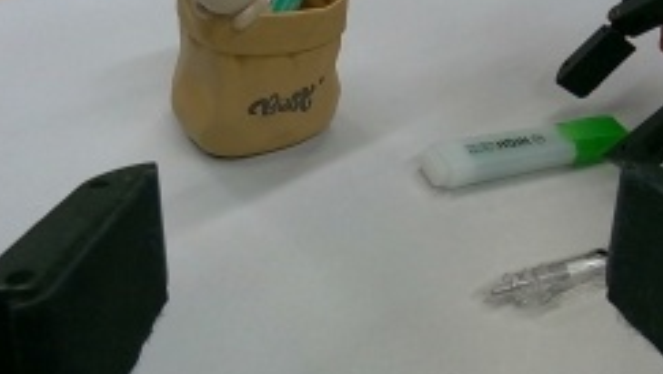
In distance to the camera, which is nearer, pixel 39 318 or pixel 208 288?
pixel 39 318

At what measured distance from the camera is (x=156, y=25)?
0.372 m

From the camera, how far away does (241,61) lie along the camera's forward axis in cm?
25.2

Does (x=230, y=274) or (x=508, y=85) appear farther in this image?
(x=508, y=85)

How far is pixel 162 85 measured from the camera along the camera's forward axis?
32.7 centimetres

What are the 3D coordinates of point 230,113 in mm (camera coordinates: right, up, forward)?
(-45, 33, 267)

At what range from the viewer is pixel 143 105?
12.36 inches

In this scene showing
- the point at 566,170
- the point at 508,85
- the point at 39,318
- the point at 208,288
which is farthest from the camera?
the point at 508,85

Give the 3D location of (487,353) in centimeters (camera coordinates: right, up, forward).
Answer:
(5.9, -6.3, 22.8)

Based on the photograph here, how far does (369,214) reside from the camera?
0.896 ft

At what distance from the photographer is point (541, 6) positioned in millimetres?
447

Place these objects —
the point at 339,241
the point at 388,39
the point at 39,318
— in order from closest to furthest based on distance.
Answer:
the point at 39,318 → the point at 339,241 → the point at 388,39

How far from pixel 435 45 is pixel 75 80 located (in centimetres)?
22.3

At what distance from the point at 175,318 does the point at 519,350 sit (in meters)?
0.131

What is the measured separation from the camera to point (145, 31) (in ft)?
1.197

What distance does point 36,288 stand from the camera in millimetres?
64

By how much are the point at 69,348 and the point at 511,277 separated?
0.689 feet

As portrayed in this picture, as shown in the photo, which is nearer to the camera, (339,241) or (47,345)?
(47,345)

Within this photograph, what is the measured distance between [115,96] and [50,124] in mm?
37

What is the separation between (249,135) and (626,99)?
0.242m

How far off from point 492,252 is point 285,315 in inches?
3.83

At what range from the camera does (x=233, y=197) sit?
0.893ft

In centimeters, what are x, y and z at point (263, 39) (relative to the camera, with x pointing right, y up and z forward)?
(-2.9, 6.2, 24.7)
